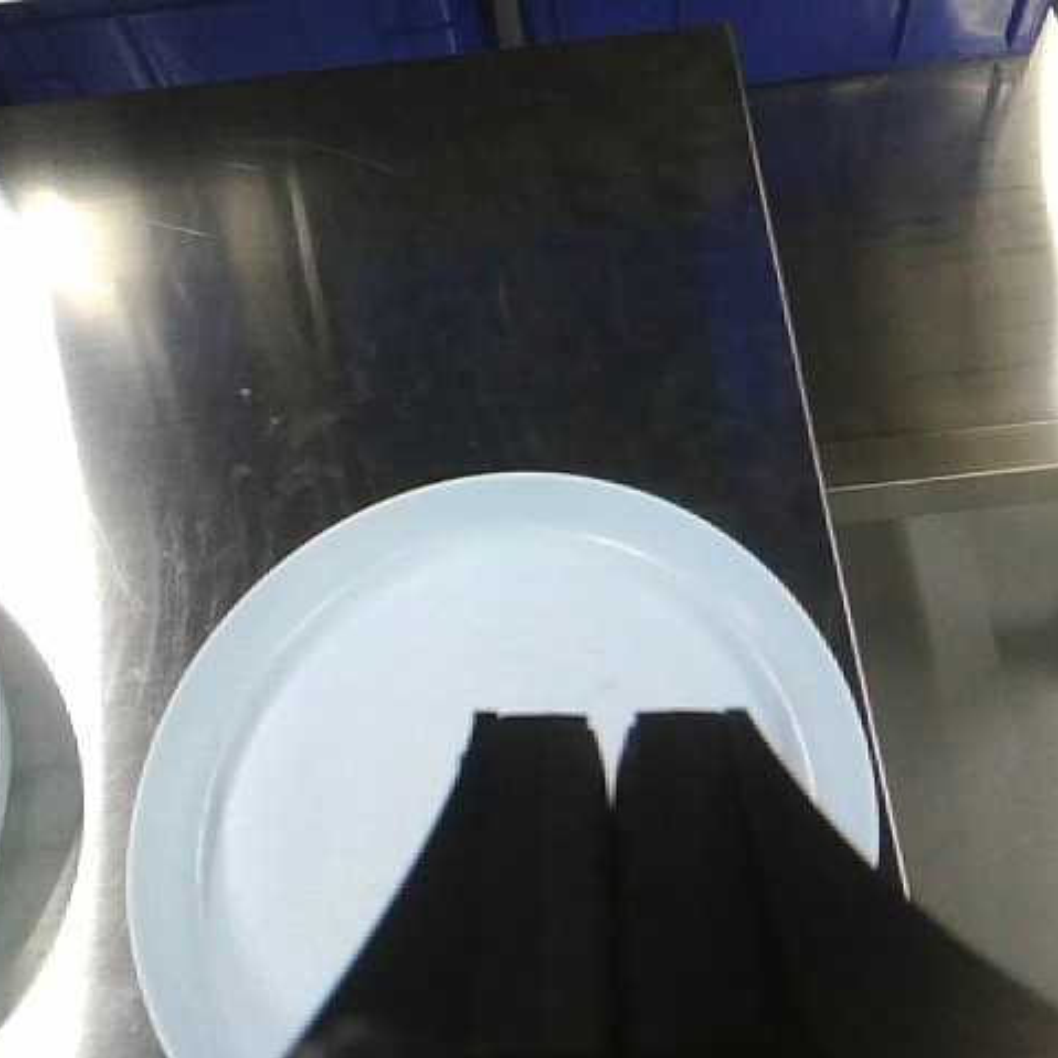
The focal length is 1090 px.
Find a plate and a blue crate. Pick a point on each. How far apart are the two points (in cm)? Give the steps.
Plate: at (513, 595), depth ≈ 32.0 cm
Blue crate: at (798, 38), depth ≈ 93.4 cm
Difference across the image ≈ 45.7 cm
Depth difference = 93.4 − 32.0 = 61.4 cm
Total distance = √(difference across the image² + depth difference²) = √(45.7² + 61.4²) = 76.5 cm
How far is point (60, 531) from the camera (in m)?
0.345
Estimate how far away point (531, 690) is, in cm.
30.6
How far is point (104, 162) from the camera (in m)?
0.426
